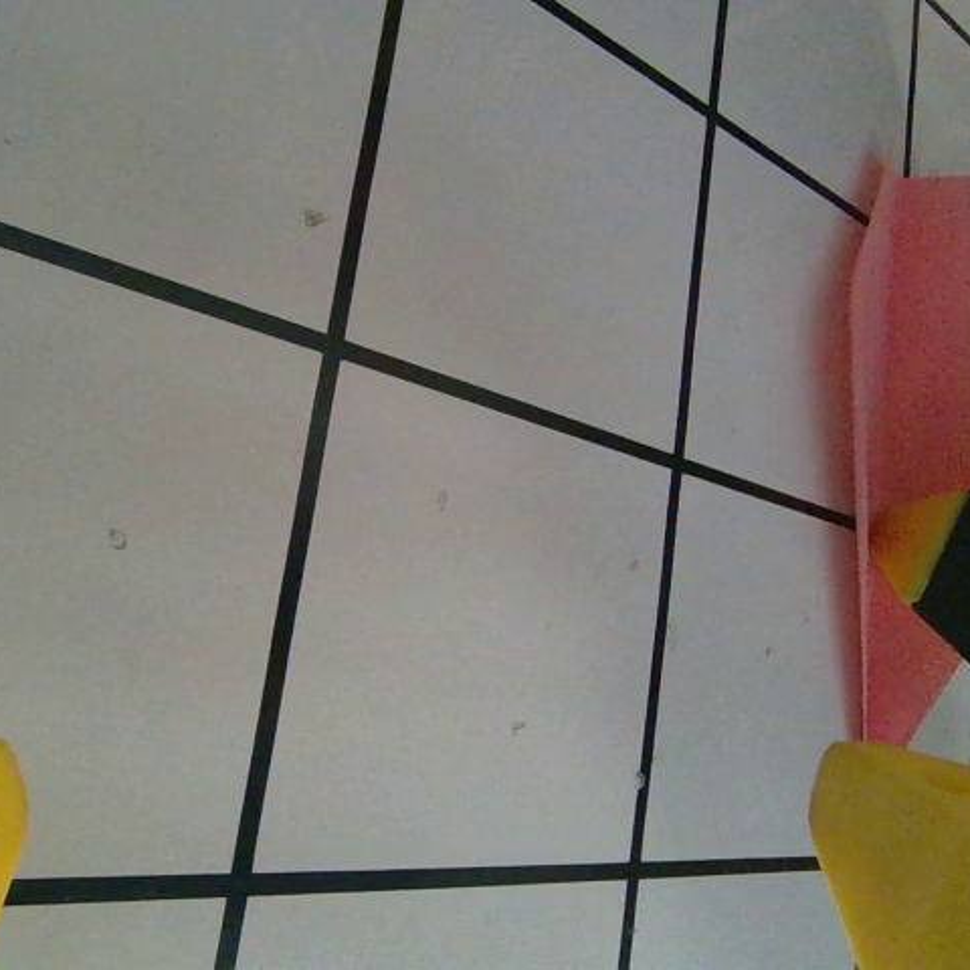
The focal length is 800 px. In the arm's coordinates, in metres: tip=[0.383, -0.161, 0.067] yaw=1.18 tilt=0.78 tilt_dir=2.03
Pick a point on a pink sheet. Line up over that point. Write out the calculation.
Pink sheet: pixel (954, 277)
Where the gripper would land: (237, 708)
Error right in the image ≈ 0.243 m
Error up in the image ≈ 0.123 m
Image right, in the arm's axes = (cos(yaw), sin(yaw)) = (cos(1.18), sin(1.18)) = (0.381, 0.925)
Image up, in the arm's axes = (-sin(yaw), cos(yaw)) = (-0.925, 0.381)
Move = error right × image right + error up × image up = 0.243 × (0.381, 0.925) + 0.123 × (-0.925, 0.381) = (-0.021, 0.272) m
Target = tip + move = (0.383, -0.161) + (-0.021, 0.272) = (0.362, 0.111) m
Length of the move = √((-0.021)² + 0.272²) = 0.273 m
Lined up already (within 0.02 m)? 0.273 ≥ 0.02, so no
